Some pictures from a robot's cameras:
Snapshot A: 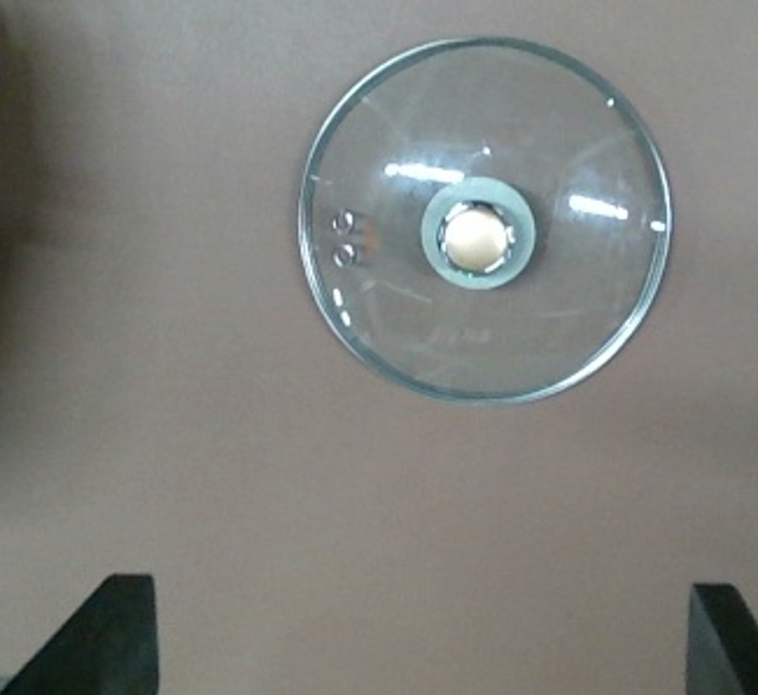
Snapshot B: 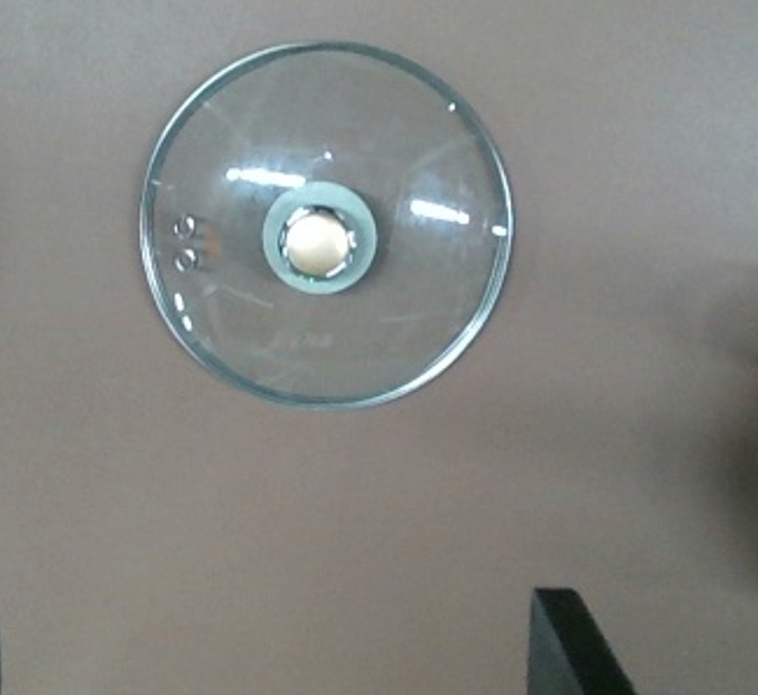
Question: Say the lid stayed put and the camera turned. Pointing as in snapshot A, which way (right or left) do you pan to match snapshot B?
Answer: right

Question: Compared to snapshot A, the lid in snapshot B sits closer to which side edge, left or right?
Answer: left

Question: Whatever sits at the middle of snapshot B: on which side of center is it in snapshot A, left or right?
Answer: right

